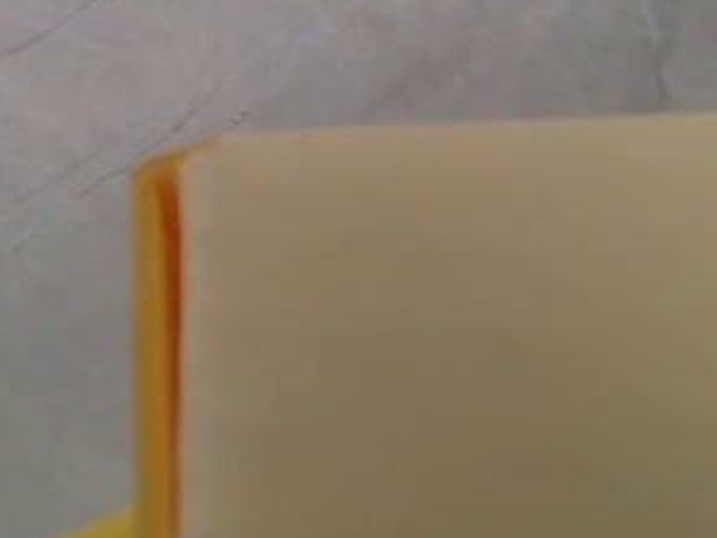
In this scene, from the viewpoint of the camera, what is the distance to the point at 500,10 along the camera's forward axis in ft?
0.53

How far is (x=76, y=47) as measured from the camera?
0.16m

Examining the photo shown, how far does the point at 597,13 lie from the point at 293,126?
56 mm

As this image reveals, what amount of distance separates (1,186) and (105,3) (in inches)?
1.52

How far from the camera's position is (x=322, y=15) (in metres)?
0.16

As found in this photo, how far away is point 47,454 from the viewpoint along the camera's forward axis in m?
0.13

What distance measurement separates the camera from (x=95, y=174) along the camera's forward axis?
0.15 meters

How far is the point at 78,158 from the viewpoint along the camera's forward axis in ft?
0.49

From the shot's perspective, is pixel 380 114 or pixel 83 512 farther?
pixel 380 114

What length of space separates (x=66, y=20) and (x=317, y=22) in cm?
4.4

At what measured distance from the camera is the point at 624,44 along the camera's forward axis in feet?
0.53

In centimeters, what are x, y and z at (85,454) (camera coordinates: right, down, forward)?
(-3.8, 2.6, 13.3)

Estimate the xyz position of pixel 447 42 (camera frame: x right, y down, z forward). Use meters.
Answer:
(0.015, -0.038, 0.160)

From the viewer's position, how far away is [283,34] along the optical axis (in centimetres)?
15.9

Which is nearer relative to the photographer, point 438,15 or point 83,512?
point 83,512

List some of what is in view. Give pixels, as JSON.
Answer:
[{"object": "box", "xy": [599, 449]}]
